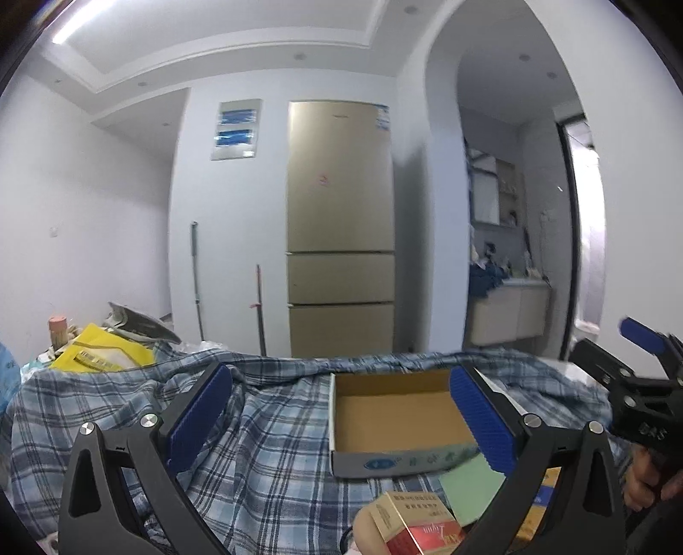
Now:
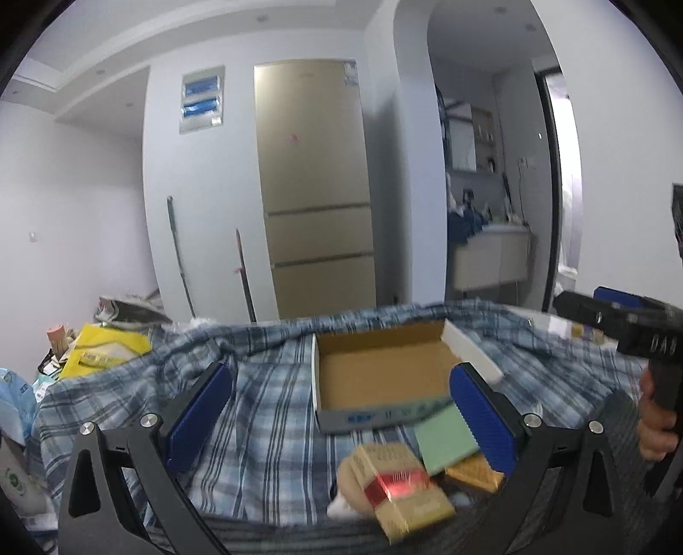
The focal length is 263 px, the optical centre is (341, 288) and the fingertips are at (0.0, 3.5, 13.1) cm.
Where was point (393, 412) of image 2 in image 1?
[417, 459]
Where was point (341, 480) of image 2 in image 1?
[358, 530]
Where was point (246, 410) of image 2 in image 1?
[249, 443]
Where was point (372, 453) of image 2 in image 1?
[400, 501]
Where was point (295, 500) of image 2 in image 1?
[297, 548]
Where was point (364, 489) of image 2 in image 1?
[387, 541]
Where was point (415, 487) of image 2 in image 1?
[447, 539]
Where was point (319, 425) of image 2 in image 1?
[333, 468]
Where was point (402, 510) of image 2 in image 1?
out of view
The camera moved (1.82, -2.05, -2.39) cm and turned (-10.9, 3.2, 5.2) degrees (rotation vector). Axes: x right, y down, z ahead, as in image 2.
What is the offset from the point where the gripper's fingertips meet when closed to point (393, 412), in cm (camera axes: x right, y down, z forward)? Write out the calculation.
Match in image 1: (417, 459)
Lens distortion: too large to triangulate
Depth ≈ 26.6 cm
Right of the camera ≈ 5.8 cm
Down from the camera ≈ 13.8 cm
From the fingertips = (right, down, depth) - fingertips = (5.8, 13.8, 26.6) - (0.0, 3.5, 13.1) = (5.8, 10.3, 13.5) cm
Between the fingers? no
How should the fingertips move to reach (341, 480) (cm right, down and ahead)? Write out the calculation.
Match in image 1: (358, 530)
Lens distortion: too large to triangulate
Depth ≈ 17.5 cm
Right of the camera ≈ 0.0 cm
Down from the camera ≈ 15.9 cm
From the fingertips = (right, down, depth) - fingertips = (0.0, 15.9, 17.5) - (0.0, 3.5, 13.1) = (0.0, 12.4, 4.4) cm
Between the fingers? no
